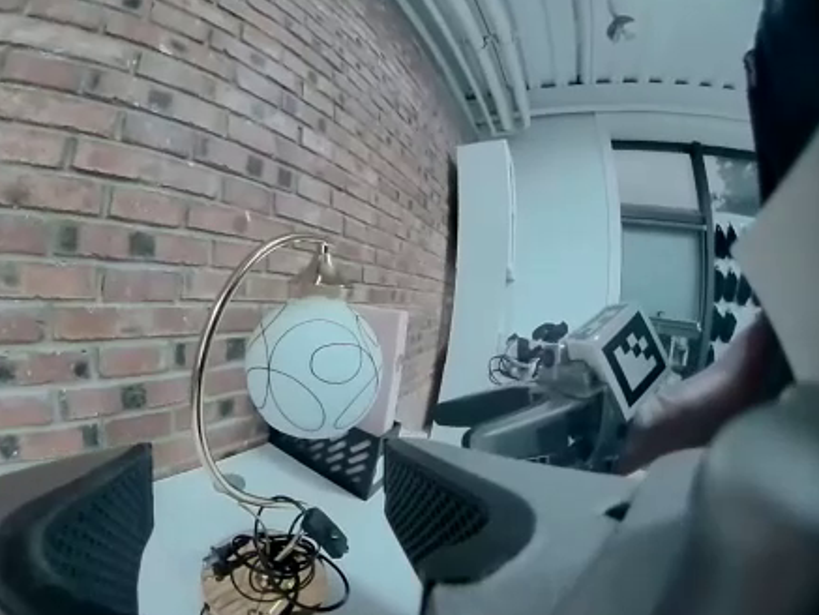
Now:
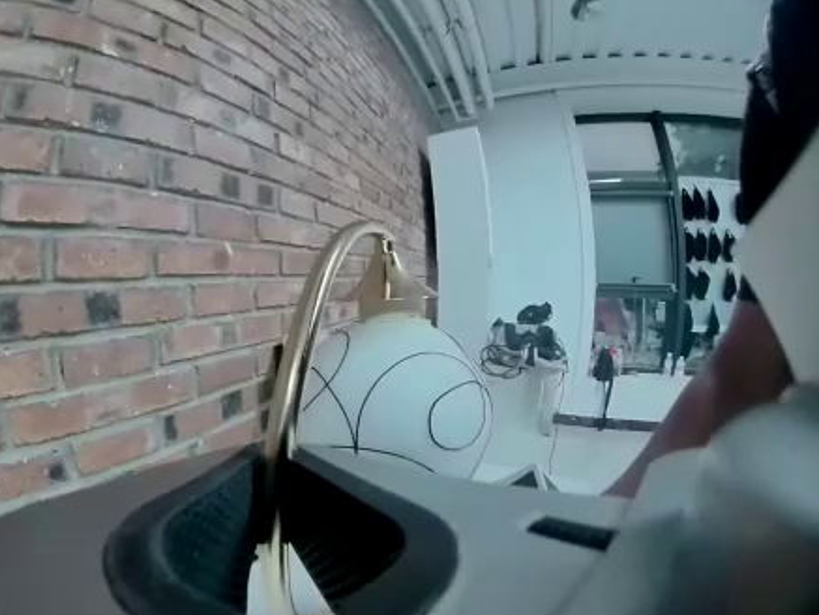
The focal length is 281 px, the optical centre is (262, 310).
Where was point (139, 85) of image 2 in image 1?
[187, 78]
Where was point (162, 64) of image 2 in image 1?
[206, 63]
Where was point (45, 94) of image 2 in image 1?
[114, 79]
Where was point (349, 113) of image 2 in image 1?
[374, 116]
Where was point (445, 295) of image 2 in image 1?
[459, 302]
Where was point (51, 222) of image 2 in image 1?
[111, 173]
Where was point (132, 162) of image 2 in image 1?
[176, 138]
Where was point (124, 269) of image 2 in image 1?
[162, 217]
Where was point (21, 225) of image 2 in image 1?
[88, 173]
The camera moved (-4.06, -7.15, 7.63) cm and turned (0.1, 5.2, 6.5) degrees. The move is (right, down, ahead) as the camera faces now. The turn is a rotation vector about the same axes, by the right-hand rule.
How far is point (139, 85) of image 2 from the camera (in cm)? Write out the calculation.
In image 1: (187, 78)
Lens distortion: too large to triangulate
Depth ≈ 29.9 cm
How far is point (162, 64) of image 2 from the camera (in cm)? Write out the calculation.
In image 1: (206, 63)
Lens distortion: too large to triangulate
Depth ≈ 31.5 cm
